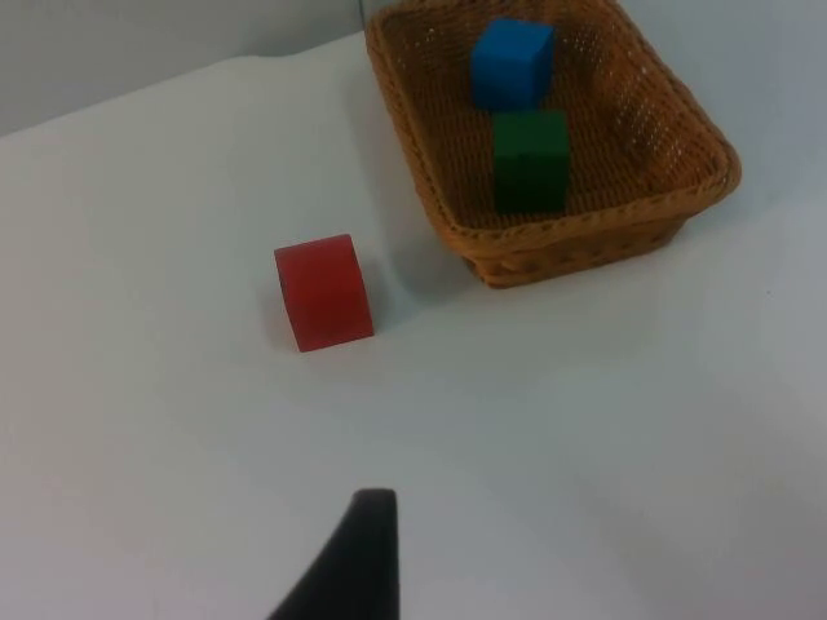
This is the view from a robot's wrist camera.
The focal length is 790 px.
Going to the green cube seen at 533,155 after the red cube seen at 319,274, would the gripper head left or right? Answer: right
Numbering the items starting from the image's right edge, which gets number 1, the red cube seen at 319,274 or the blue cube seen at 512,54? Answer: the blue cube
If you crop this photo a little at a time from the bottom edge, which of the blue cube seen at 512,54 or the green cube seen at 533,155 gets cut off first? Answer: the green cube
